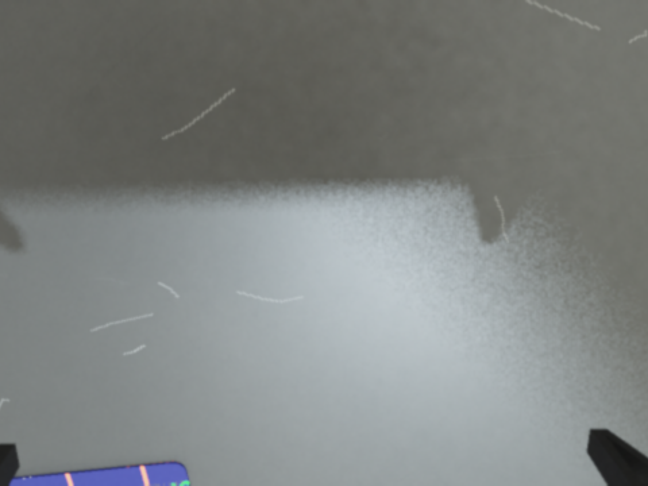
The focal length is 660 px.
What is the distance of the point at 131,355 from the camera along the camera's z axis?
160 millimetres

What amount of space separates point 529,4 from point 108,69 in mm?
86

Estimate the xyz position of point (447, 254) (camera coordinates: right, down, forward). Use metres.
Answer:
(0.028, 0.003, 0.153)

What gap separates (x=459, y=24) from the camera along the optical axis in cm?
13.3

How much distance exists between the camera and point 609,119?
0.142 metres

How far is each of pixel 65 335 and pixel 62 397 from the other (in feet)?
0.060

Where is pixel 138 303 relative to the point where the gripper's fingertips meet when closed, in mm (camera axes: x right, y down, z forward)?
(-41, -20, 44)

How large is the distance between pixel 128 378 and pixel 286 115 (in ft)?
0.254

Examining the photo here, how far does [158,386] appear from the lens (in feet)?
0.538

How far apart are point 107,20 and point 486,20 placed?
0.076 meters

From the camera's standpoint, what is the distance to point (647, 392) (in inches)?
6.64

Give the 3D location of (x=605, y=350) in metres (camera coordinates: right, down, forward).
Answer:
(0.069, 0.026, 0.164)

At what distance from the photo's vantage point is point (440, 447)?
17.4cm

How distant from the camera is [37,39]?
13.1 centimetres

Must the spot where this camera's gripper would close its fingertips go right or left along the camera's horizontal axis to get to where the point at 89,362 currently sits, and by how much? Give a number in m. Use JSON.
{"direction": "left", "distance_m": 0.055}

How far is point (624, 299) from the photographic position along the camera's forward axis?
6.23 inches

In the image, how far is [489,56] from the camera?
136mm

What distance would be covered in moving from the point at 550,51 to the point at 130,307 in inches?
4.29

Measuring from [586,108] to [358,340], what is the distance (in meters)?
0.073

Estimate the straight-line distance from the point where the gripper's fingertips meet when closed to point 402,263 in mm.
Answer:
56

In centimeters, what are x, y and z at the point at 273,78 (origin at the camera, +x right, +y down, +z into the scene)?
(-1.1, -3.4, 13.6)
